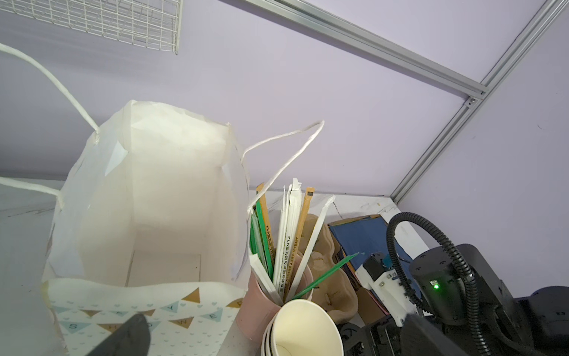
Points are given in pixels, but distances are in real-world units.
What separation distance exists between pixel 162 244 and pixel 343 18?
50.9 centimetres

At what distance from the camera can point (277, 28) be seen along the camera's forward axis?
46.4 centimetres

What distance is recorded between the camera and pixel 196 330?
0.605 feet

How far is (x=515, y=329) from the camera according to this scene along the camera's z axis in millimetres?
227

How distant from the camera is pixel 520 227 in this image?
0.651 metres

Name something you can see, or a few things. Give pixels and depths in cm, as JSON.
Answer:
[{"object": "white paper bag", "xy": [160, 205], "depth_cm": 37.3}]

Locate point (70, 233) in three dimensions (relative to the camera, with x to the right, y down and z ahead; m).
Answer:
(-0.156, 0.038, 0.179)

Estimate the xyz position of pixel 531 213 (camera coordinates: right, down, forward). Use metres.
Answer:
(0.615, 0.084, 0.636)

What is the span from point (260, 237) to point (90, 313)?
0.214 meters

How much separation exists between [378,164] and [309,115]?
0.328 meters

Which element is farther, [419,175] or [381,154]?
[419,175]

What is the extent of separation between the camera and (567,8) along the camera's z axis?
0.601 m

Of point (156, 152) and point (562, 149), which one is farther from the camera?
point (562, 149)

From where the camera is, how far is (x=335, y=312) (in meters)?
0.421

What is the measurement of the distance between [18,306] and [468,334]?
1.769 feet

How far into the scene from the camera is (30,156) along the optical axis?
0.457m

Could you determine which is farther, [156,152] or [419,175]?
[419,175]

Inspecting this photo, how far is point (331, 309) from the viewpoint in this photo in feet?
1.534
